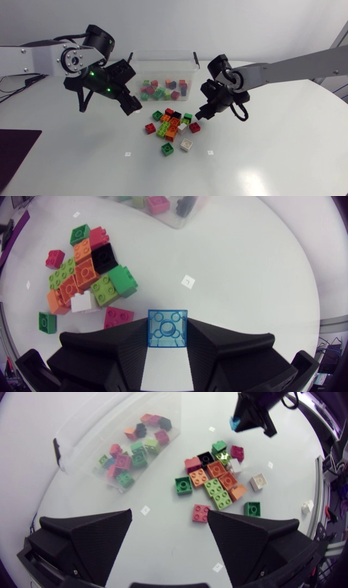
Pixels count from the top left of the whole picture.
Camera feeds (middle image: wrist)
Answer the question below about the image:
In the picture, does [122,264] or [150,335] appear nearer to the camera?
[150,335]

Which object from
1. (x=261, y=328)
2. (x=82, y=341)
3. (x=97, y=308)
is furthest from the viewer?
(x=261, y=328)

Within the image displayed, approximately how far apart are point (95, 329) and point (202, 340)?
0.487 ft

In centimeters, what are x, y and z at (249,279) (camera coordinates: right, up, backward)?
(14.3, 1.5, -18.5)

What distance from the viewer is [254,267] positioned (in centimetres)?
19.2

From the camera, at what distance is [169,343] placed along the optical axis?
91 millimetres

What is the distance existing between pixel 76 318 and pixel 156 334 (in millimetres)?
138

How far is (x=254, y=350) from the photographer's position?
39mm

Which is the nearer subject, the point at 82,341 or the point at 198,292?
the point at 82,341

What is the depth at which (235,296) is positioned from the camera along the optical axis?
0.174 m

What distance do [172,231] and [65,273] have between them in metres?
0.180

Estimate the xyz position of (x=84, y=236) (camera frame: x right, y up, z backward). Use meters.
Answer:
(-0.132, 0.081, -0.148)

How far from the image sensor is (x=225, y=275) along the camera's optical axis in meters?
0.180

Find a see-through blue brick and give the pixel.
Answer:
[167, 328]

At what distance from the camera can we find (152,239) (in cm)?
18.1

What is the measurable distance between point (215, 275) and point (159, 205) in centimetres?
13.5

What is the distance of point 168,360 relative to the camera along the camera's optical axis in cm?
14.5

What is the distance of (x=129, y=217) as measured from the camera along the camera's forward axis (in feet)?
0.617
